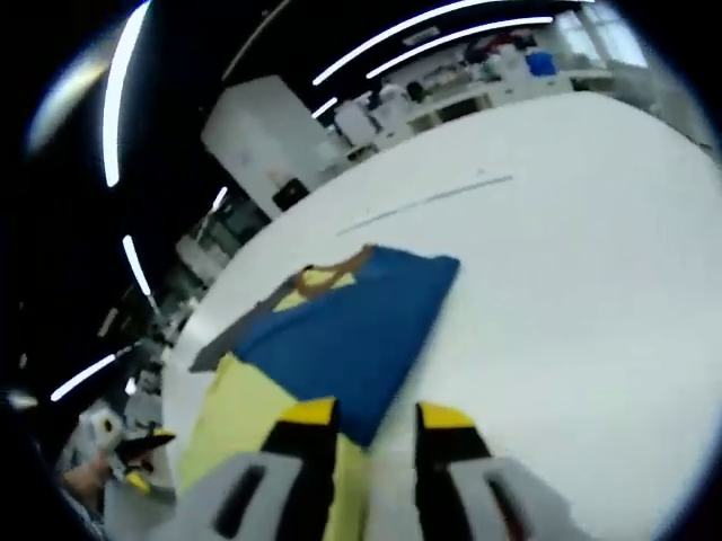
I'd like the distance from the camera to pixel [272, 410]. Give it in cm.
18.9 cm.
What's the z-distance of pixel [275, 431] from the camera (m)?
0.072 m.
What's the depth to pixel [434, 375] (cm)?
13.2 cm.
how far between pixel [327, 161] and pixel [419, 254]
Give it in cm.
259.2 cm.
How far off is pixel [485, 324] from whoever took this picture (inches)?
5.3 in.
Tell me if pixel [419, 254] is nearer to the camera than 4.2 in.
No.
